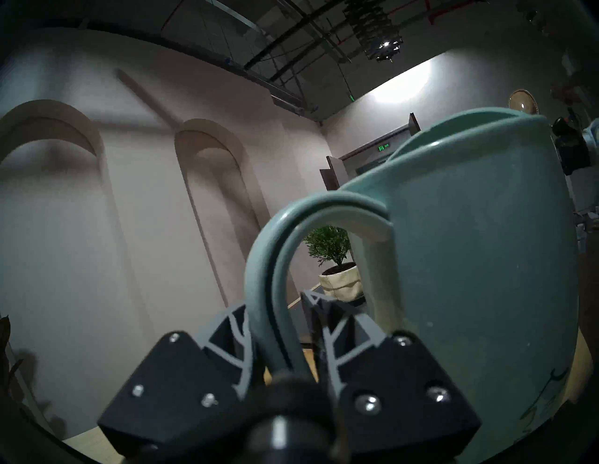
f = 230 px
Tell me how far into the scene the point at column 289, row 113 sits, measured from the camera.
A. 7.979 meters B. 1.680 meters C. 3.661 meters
C

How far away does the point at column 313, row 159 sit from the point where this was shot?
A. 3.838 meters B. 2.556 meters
A

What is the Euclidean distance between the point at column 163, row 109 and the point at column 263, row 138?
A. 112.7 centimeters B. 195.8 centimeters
A

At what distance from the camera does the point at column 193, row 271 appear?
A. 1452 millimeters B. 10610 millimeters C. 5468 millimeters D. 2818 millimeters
A

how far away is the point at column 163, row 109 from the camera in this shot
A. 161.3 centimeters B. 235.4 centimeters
A

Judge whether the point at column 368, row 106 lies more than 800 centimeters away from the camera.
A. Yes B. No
B

